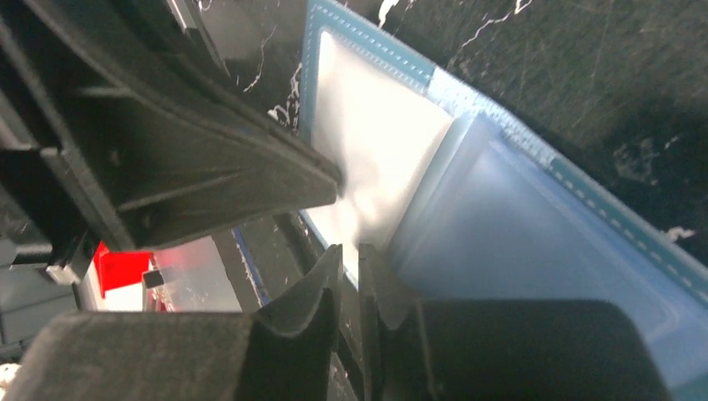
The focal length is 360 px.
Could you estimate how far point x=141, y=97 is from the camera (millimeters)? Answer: I'd say 96 millimeters.
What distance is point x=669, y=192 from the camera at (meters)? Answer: Somewhere near 0.075 meters.
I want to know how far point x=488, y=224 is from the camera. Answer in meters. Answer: Its depth is about 0.110 meters.
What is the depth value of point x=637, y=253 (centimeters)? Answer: The depth is 8.1 centimeters.
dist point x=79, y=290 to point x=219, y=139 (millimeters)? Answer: 2231 millimeters
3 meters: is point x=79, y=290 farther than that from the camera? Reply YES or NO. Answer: NO
